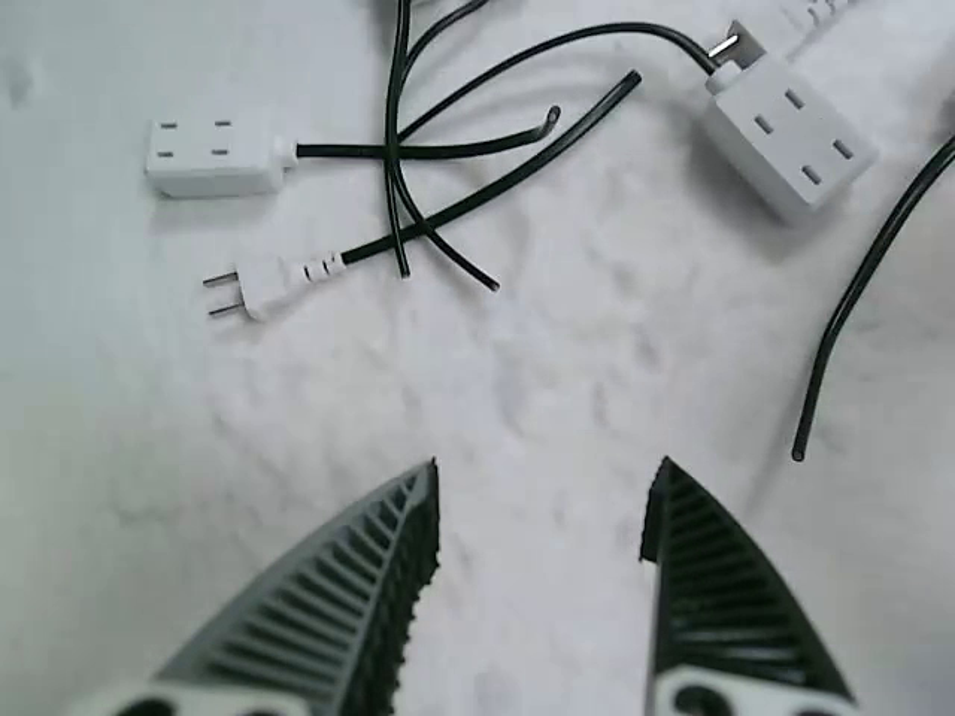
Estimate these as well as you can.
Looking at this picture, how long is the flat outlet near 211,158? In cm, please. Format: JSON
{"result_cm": 5.0}
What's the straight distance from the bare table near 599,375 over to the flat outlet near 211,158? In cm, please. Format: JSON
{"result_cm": 16.4}
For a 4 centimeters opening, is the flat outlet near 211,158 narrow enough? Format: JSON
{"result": true}
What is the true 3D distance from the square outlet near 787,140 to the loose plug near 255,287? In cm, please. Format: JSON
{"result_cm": 18.6}
